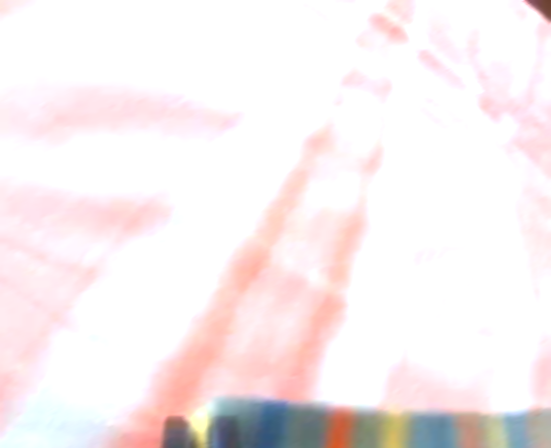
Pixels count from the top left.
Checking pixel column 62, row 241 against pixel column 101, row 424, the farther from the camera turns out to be pixel column 62, row 241.
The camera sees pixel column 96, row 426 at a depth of 0.116 metres.
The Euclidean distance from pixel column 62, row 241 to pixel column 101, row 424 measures 0.060 metres.
